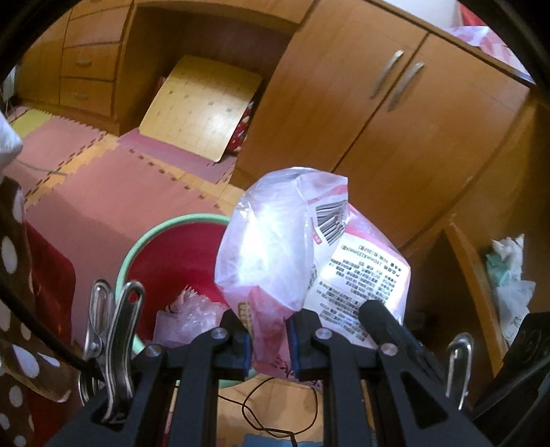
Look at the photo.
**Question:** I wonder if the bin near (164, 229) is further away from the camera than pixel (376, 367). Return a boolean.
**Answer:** True

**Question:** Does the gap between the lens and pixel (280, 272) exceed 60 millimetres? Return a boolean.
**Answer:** True

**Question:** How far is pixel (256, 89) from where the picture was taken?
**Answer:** It's roughly 81.1 centimetres from the lens.

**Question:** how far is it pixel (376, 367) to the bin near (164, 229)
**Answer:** Roughly 30.0 centimetres in a straight line.

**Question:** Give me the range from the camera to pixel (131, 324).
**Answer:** The camera is 6.4 centimetres from pixel (131, 324).

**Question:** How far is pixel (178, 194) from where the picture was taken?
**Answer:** Approximately 64.1 centimetres.

